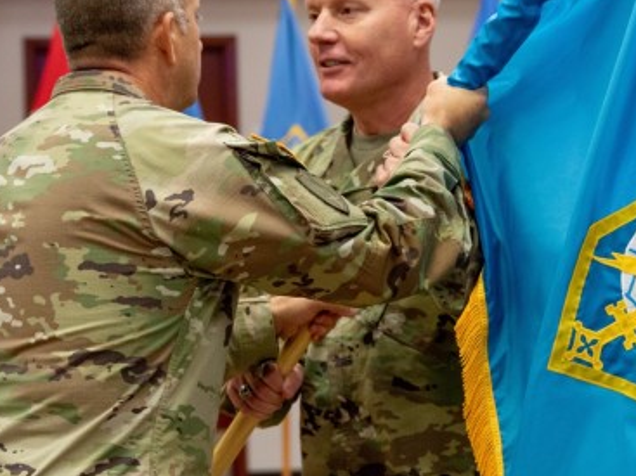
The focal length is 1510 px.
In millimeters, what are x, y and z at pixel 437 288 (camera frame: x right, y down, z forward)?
(191, 80, 2435)

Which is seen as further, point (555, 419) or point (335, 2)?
point (335, 2)

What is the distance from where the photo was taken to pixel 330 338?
8.94 ft

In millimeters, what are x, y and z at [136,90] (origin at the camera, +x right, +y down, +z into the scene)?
(-249, -202, 2058)

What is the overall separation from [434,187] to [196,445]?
48 cm

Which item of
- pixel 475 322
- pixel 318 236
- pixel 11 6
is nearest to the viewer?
pixel 318 236

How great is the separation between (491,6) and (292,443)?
2515mm

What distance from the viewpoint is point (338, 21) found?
9.11 ft

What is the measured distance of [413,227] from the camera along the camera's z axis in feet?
6.65

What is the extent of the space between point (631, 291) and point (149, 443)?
2.30 ft

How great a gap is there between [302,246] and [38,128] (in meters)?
0.39

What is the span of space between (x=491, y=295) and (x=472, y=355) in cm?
10

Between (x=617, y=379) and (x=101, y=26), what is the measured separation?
0.87m

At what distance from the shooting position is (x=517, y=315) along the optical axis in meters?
2.34

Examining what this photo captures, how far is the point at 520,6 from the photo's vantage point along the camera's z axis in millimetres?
2309

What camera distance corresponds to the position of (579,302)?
2171 mm

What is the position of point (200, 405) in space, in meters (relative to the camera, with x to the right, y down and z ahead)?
(-0.16, 0.22, 2.02)

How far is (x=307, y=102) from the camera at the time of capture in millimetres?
6648

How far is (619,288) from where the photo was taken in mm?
2131

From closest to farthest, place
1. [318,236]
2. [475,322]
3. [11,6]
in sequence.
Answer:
[318,236] → [475,322] → [11,6]

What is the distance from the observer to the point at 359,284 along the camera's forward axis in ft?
6.59

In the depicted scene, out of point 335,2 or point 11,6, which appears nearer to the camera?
point 335,2

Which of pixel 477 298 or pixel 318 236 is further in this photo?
pixel 477 298
